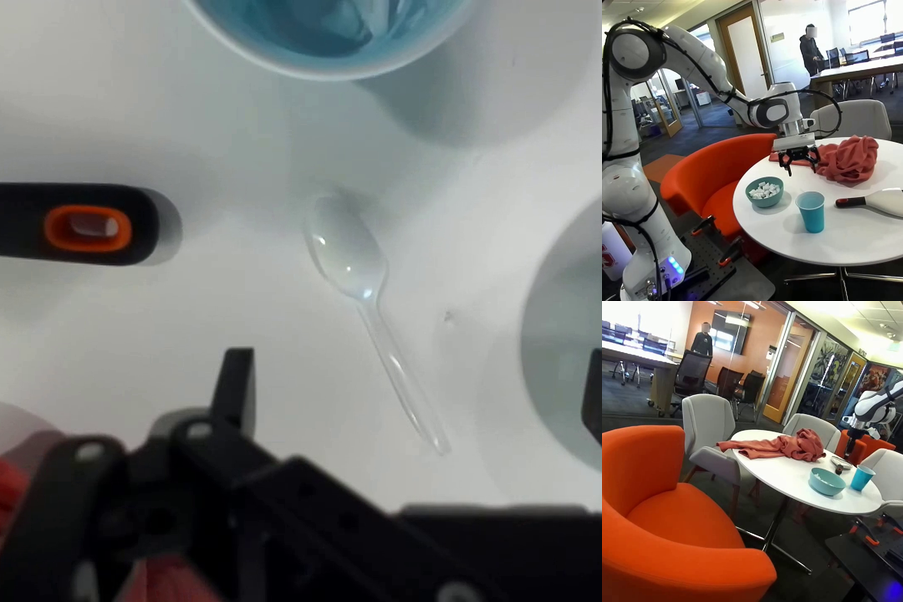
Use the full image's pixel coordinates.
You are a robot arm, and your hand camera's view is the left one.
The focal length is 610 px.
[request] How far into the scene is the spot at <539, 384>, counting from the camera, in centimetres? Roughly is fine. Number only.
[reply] 31
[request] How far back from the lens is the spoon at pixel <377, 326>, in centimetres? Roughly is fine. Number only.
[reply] 30
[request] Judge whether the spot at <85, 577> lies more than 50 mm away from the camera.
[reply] yep
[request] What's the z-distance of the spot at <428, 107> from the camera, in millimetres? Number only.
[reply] 272
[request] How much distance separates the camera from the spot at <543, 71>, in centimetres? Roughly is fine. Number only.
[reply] 27
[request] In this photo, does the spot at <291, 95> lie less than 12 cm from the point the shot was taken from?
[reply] nope
